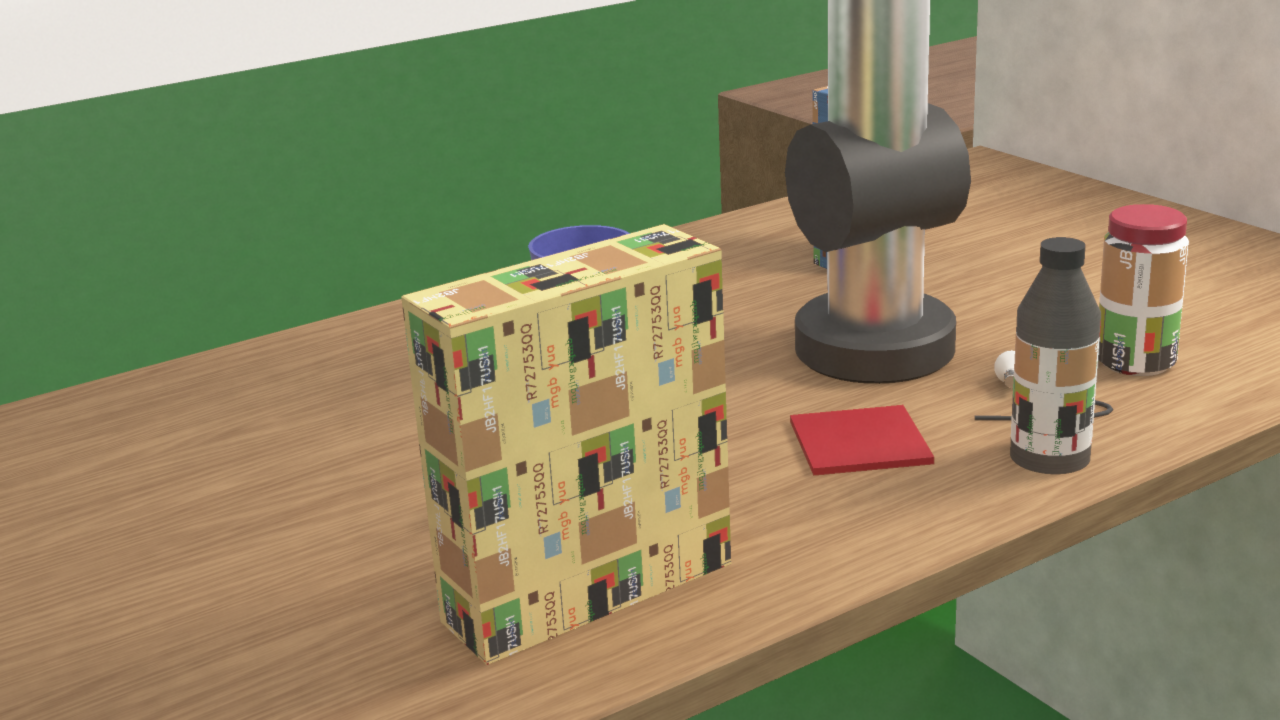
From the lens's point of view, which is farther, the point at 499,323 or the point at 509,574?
the point at 509,574

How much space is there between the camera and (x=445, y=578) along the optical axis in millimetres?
956

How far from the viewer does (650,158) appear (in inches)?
170.34

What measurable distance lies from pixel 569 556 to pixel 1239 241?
879 mm

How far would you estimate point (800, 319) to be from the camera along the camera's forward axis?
131.1 centimetres

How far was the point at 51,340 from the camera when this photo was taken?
333.3 cm

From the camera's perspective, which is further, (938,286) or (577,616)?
(938,286)

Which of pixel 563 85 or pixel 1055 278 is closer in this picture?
pixel 1055 278

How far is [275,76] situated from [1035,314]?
472.9cm

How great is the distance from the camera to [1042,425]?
3.627 feet

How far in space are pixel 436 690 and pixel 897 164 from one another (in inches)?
21.78

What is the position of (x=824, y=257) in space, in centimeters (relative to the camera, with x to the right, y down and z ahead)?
(17.7, -9.8, 150.8)

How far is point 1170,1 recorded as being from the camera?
1575 mm

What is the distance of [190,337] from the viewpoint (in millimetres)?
3309

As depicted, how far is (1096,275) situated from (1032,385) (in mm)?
404

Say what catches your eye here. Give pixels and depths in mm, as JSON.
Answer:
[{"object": "tile", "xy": [860, 440], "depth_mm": 1168}, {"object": "bottle", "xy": [1055, 364], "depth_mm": 1084}]

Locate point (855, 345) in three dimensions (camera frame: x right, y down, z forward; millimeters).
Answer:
(172, -12, 1260)

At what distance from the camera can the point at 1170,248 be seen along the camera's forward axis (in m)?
1.212
